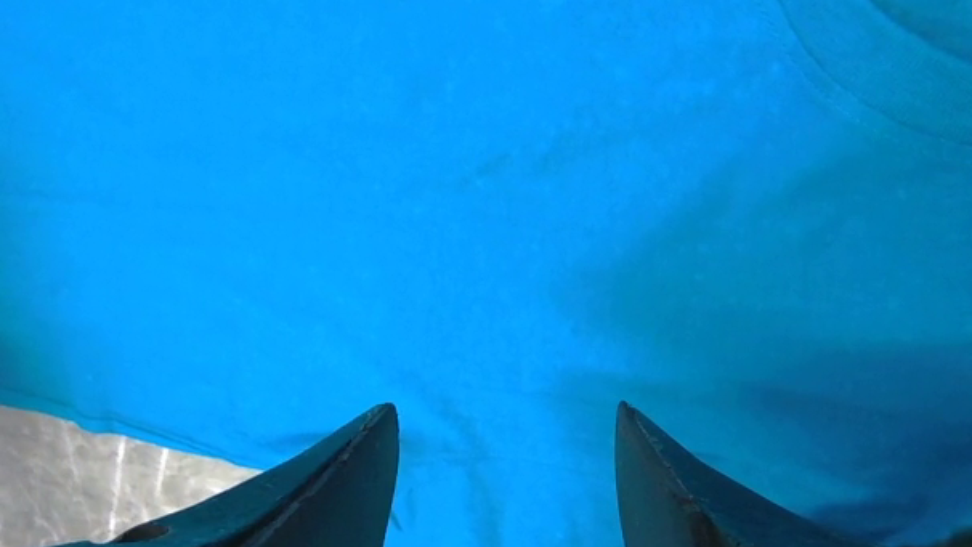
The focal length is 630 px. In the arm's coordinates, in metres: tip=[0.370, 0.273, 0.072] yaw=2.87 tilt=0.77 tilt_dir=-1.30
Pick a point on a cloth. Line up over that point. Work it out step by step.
Cloth: pixel (504, 198)
Spot straight below the gripper: (589, 365)
Gap right in the image ≈ -0.029 m
Gap up in the image ≈ 0.050 m
Image right, in the arm's axes = (cos(yaw), sin(yaw)) = (cos(2.87), sin(2.87)) = (-0.963, 0.268)
Image up, in the arm's axes = (-sin(yaw), cos(yaw)) = (-0.268, -0.963)
Move = gap right × image right + gap up × image up = -0.029 × (-0.963, 0.268) + 0.050 × (-0.268, -0.963) = (0.015, -0.056) m
Target = tip + move = (0.370, 0.273) + (0.015, -0.056) = (0.385, 0.217) m
Distance to move = √(0.015² + (-0.056)²) = 0.058 m
Lined up before moving (within 0.02 m)? 0.058 ≥ 0.02, so no
